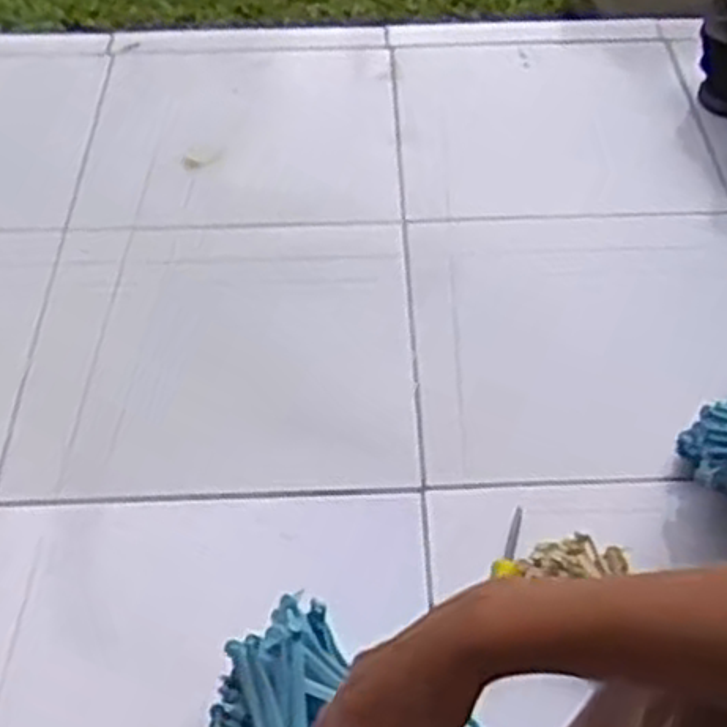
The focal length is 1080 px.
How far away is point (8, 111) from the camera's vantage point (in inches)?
55.52

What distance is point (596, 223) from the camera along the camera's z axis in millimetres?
1217

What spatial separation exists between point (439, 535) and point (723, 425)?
0.868 ft

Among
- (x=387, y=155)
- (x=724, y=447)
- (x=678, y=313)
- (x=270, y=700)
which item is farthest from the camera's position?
(x=387, y=155)

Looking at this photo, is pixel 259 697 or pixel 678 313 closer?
pixel 259 697

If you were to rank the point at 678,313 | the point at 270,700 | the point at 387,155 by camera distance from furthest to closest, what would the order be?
1. the point at 387,155
2. the point at 678,313
3. the point at 270,700

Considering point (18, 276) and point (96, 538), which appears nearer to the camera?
point (96, 538)

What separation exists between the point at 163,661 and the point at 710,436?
0.500m

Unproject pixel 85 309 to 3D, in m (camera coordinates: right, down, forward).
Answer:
(-0.342, -0.066, 1.341)

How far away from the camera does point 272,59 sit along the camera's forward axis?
4.880 feet

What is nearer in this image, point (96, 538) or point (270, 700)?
point (270, 700)

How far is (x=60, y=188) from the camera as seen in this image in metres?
1.318

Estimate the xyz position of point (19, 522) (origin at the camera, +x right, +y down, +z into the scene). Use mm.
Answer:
(-292, 136, 926)

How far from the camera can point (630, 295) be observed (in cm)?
125.6

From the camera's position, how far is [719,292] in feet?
4.062

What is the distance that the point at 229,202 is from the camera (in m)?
1.311

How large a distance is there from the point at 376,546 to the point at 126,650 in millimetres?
230

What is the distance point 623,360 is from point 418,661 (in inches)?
36.20

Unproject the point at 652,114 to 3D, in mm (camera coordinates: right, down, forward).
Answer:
(361, -311, 1338)

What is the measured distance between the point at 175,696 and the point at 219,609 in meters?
0.080

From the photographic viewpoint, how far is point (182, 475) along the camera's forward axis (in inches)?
59.11

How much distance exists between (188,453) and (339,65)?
569 millimetres

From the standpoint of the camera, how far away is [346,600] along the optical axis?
95.4 cm
